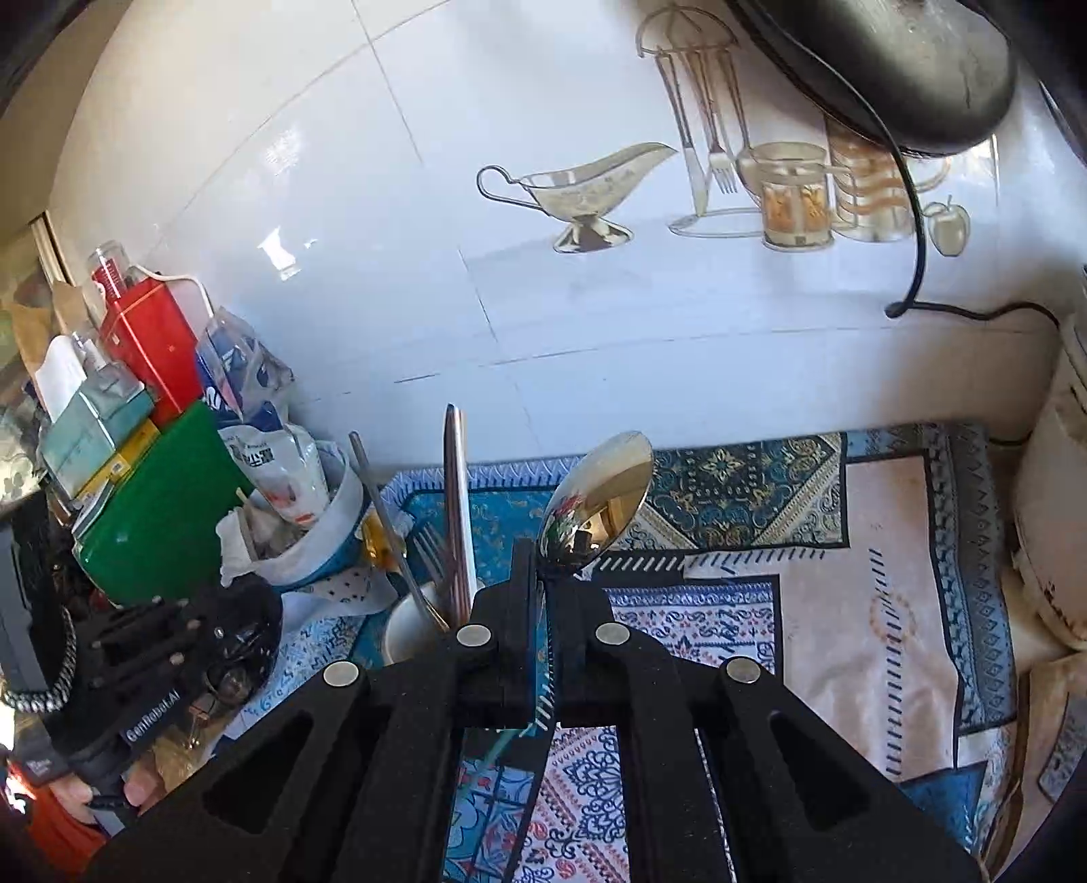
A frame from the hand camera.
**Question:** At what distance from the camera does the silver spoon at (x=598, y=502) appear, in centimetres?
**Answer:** 10.9

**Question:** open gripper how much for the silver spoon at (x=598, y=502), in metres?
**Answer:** 0.022

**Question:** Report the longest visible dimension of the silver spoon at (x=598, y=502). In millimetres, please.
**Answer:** 42

